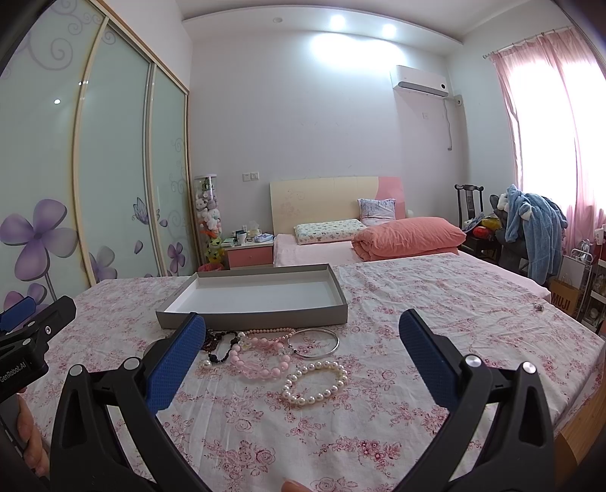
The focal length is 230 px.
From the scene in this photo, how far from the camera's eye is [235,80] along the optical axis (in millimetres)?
2072

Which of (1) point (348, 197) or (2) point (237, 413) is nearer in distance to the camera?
(2) point (237, 413)

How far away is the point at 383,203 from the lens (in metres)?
2.359

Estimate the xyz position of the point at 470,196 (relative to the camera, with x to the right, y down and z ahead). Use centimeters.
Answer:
(193.0, -57.4, 214.8)

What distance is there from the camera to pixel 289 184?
2.345m

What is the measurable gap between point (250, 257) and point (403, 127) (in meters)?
2.312

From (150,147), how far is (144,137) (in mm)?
107

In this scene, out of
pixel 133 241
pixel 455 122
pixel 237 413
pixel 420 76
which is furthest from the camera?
pixel 455 122

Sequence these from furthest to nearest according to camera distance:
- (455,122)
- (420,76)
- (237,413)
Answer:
(455,122) → (420,76) → (237,413)

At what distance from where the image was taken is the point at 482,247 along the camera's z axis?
185.1 centimetres

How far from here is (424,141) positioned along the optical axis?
2.428 m

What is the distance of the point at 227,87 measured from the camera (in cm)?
208.3

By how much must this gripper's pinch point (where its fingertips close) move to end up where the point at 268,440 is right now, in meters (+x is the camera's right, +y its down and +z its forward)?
(-0.032, 0.139, 0.025)

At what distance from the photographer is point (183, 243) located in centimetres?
203.9

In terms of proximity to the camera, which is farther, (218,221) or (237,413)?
(218,221)

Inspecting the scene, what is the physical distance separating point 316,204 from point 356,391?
2.266 meters

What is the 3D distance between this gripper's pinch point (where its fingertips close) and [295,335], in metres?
0.220

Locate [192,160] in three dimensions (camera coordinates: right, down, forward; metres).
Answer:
(-1.207, -0.937, 2.230)

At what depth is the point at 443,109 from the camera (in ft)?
7.694

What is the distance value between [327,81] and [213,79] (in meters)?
1.318

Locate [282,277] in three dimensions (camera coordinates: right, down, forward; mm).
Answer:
(-46, 73, 531)

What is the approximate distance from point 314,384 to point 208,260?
90.67 inches

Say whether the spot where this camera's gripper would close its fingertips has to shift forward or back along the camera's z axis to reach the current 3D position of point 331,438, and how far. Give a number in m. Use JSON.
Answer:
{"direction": "forward", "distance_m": 0.025}

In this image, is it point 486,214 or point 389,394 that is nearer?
point 389,394

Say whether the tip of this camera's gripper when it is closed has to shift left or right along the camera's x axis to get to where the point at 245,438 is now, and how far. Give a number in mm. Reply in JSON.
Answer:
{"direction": "left", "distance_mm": 54}

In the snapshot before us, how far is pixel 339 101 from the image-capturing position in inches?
88.47

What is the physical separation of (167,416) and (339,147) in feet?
8.485
